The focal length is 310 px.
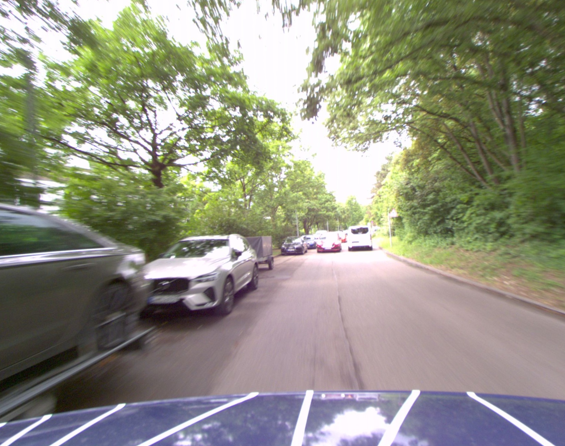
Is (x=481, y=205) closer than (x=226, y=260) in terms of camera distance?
No

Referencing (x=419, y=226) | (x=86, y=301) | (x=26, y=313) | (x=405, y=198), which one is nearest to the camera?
(x=26, y=313)

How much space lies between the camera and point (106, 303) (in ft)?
10.6

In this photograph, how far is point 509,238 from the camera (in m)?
10.7

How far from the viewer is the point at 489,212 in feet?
40.5

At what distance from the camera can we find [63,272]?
2.94 meters

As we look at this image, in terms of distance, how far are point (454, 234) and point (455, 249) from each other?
243 cm

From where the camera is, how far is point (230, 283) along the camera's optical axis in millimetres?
6747

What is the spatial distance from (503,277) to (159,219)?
31.2ft

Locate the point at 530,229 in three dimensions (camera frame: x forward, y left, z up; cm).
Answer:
(908, -777, -20)

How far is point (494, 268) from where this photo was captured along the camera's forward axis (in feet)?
29.7

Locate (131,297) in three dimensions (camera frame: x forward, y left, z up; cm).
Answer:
(362, 164, -84)

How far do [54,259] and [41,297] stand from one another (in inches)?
20.1

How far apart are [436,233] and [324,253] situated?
10.9 metres

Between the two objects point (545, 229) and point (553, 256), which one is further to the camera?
point (545, 229)

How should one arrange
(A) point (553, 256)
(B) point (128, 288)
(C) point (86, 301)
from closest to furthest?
1. (C) point (86, 301)
2. (B) point (128, 288)
3. (A) point (553, 256)

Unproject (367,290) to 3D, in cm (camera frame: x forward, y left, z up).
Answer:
(909, -259, -201)

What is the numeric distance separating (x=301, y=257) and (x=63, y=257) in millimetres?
19488

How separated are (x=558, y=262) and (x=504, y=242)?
4.07 m

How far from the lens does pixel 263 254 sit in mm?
13572

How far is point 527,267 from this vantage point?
7.99 meters

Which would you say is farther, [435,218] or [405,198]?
[405,198]

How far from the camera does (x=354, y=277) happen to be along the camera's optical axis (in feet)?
37.9
